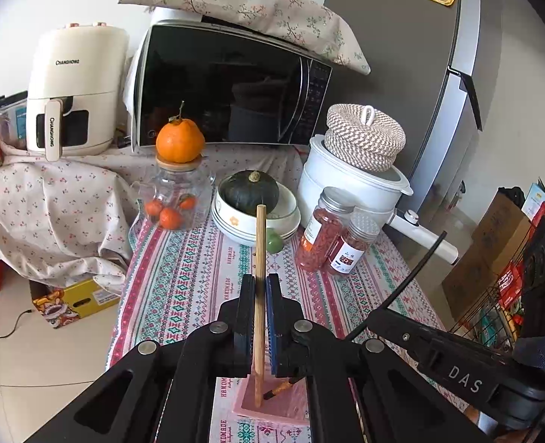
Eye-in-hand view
Would you say the light wooden chopstick located at (x=259, y=254) is behind the woven lid located at (x=365, y=138), depth-wise, from the camera's view? -> Nope
I'm trying to tell which is farther from the camera, the pink holder located at (x=249, y=401) or the surface at (x=311, y=264). -> The surface at (x=311, y=264), by depth.
Quick sanity check: the surface at (x=448, y=270) more than 2300 millimeters out from the camera? -> Nope
Find the real distance, not the image one, between the light wooden chopstick located at (x=259, y=254) and the surface at (x=335, y=344). Report lengths in millimeters. -> 75 millimeters or so.
